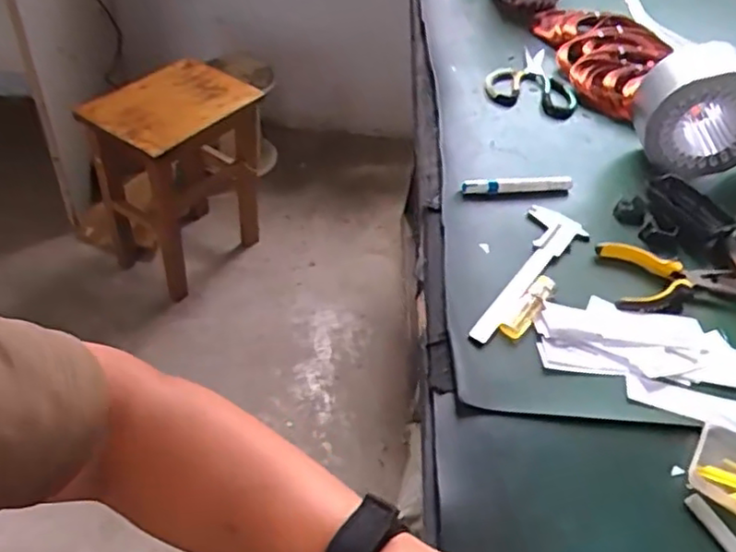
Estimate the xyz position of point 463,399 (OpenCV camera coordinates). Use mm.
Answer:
(81, 105, 549)

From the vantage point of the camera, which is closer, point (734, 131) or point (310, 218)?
point (734, 131)

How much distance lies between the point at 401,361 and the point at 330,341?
8.96 inches

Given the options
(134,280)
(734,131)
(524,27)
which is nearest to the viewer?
(734,131)

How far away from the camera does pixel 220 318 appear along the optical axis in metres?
1.63

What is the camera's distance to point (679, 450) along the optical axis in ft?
1.80

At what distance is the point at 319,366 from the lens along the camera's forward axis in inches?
58.30

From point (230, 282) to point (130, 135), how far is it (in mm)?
494

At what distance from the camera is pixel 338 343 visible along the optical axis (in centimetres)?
156.9

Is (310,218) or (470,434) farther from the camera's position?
(310,218)

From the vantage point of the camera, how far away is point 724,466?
54.0cm

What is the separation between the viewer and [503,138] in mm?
858

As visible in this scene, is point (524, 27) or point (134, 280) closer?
point (524, 27)

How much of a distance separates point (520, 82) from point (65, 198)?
4.078 ft

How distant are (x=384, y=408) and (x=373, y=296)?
33.1cm

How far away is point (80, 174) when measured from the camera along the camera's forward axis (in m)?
1.68

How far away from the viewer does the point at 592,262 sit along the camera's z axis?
27.87 inches

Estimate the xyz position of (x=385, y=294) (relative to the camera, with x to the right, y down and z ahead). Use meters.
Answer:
(0.045, 0.047, 1.611)

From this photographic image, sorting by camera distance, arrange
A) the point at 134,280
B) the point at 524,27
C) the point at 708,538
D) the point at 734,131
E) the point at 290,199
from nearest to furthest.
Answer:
1. the point at 708,538
2. the point at 734,131
3. the point at 524,27
4. the point at 134,280
5. the point at 290,199

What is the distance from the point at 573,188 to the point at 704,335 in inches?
9.57

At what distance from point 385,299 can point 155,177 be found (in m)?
0.62

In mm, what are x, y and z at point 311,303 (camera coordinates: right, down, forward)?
(-144, 69, 1637)

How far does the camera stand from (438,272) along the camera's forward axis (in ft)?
2.17
